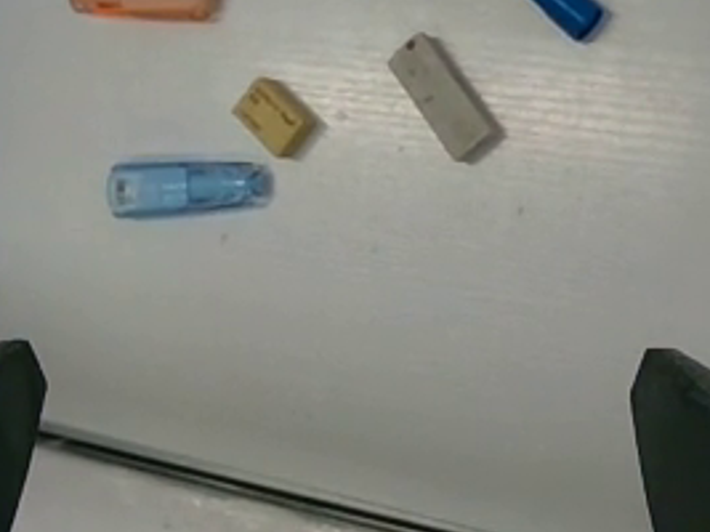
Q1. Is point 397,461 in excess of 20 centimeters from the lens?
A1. Yes

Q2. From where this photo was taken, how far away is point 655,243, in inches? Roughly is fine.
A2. 16 inches

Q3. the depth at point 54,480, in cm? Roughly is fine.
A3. 54 centimeters

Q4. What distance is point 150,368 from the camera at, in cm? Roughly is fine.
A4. 52 centimeters

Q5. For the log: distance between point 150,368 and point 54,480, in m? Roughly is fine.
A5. 0.08 meters

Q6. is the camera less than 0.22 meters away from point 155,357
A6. No

